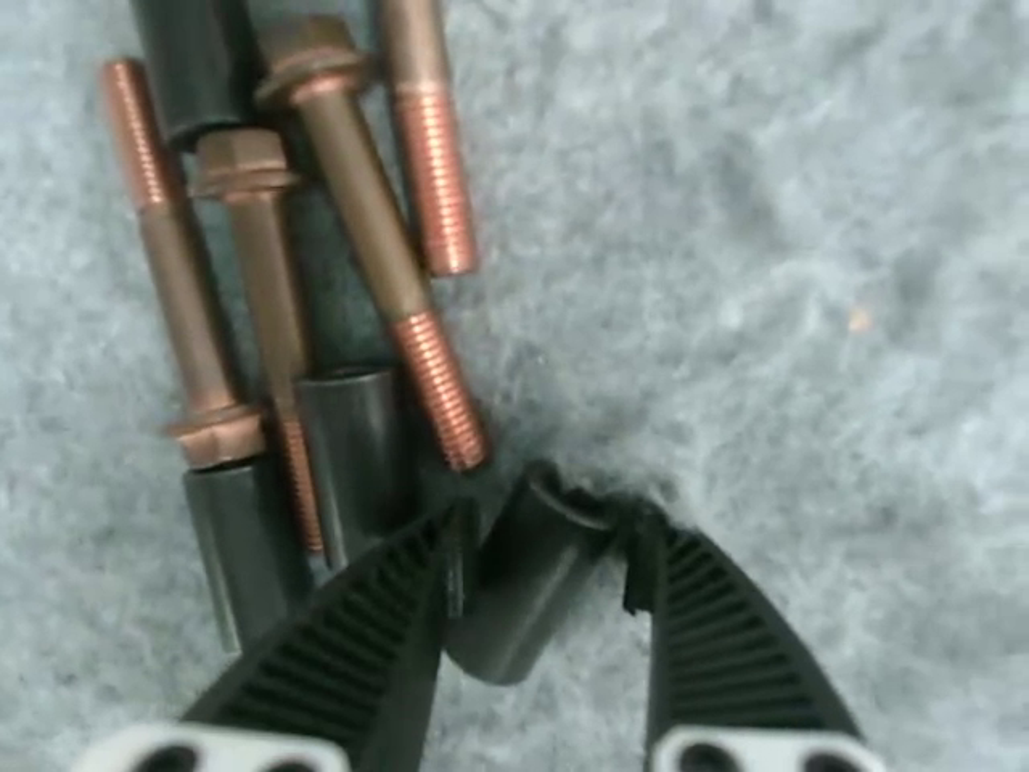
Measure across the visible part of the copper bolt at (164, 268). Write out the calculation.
Actual size ≈ 7.3 cm
Endpoints: (101, 74), (228, 463)
Size in pixels = sqrt((228 - 101)^2 + (463 - 74)^2) = 409 px
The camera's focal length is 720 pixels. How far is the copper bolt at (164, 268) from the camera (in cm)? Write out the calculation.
Depth = focal length * actual size / size in pixels = 720 * 7.3 / 409 = 12.9 cm
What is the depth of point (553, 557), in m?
0.12
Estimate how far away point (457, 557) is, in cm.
11.1
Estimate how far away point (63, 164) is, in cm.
14.2
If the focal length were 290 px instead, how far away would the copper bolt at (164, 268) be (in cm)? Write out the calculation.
Depth = focal length * actual size / size in pixels = 290 * 7.3 / 409 = 5.2 cm
